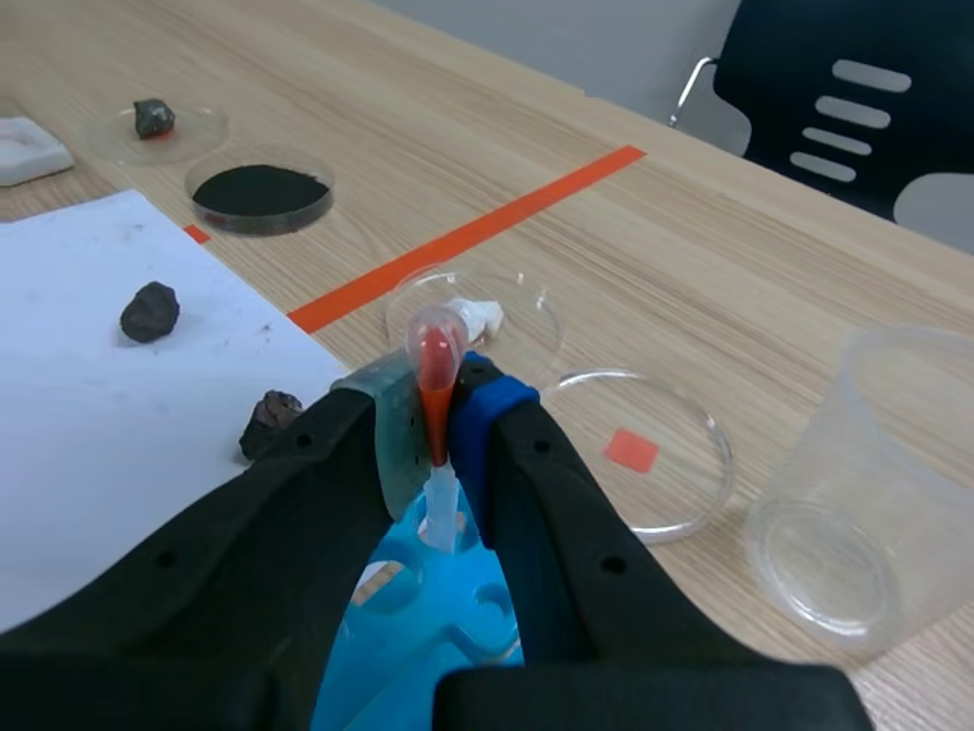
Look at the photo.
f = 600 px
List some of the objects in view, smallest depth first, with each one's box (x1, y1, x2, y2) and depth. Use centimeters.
blue tube rack: [312, 492, 522, 731], 13.6 cm
clear plastic cup: [746, 327, 974, 655], 17.4 cm
dark rock: [239, 391, 303, 460], 23.8 cm
white paper sheet: [0, 192, 344, 630], 24.1 cm
clear petri dish: [542, 369, 734, 544], 26.4 cm
dark rock: [120, 282, 180, 344], 27.5 cm
white chunk: [447, 297, 504, 344], 29.8 cm
clear petri dish: [385, 270, 563, 385], 31.0 cm
white plastic object: [0, 117, 75, 187], 36.0 cm
clear petri dish: [184, 145, 335, 236], 36.1 cm
black powder: [193, 164, 330, 216], 37.6 cm
dark rock: [134, 99, 177, 140], 40.4 cm
clear petri dish: [85, 97, 228, 166], 42.8 cm
black chair: [670, 0, 974, 219], 91.7 cm

